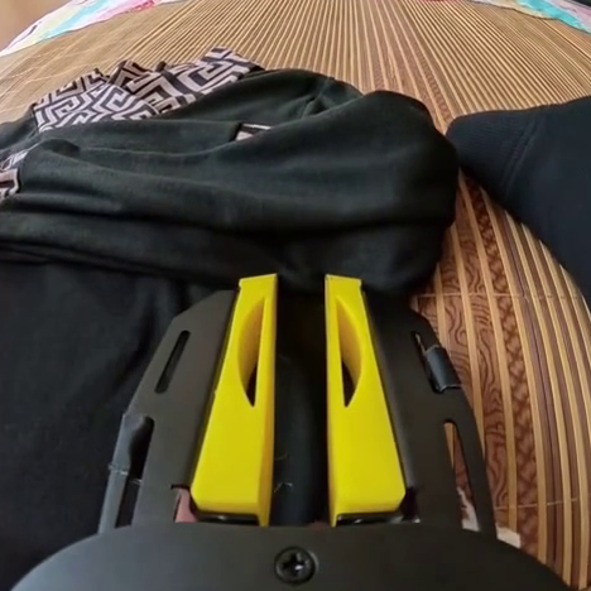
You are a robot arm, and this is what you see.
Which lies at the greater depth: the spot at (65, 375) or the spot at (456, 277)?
The spot at (456, 277)
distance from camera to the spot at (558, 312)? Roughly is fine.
0.17 m
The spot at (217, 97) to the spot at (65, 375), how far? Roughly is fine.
0.26 m
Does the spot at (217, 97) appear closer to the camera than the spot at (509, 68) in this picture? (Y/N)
Y
